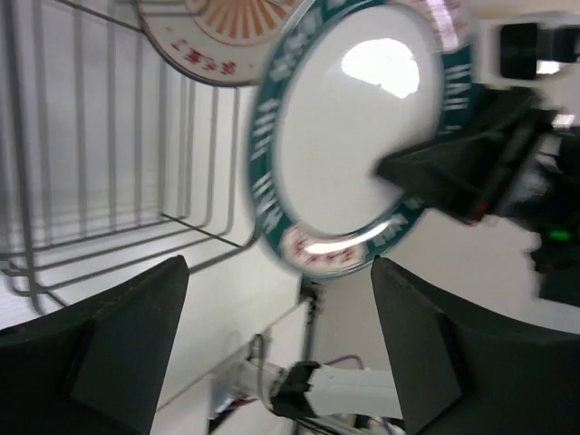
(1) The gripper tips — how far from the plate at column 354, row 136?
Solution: Approx. 10.4cm.
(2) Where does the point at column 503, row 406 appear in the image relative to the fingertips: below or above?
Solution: Below.
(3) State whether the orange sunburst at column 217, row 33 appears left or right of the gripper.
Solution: Left.
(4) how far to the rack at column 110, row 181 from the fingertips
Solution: Approx. 26.9cm.
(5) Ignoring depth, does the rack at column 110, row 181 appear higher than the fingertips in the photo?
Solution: Yes.
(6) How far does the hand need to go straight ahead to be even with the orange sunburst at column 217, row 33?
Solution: Approx. 26.1cm.
